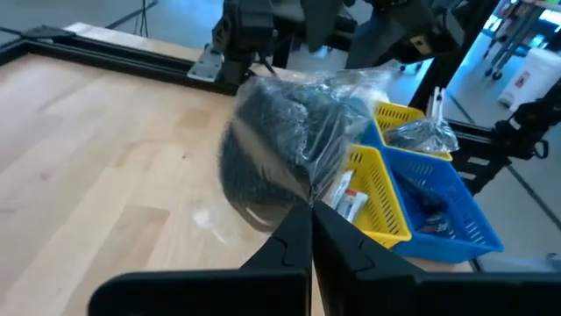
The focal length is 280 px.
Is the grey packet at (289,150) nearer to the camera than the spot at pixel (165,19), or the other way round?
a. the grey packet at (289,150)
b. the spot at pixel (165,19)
a
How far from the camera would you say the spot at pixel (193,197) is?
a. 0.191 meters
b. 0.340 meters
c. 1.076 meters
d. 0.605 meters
b
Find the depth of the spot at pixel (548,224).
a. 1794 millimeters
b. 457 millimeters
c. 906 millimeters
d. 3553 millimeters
a
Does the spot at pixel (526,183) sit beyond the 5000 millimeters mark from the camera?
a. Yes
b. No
b
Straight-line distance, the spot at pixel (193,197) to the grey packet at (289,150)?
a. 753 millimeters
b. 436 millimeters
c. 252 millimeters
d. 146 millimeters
c
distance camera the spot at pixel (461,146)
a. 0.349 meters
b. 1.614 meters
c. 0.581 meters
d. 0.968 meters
c
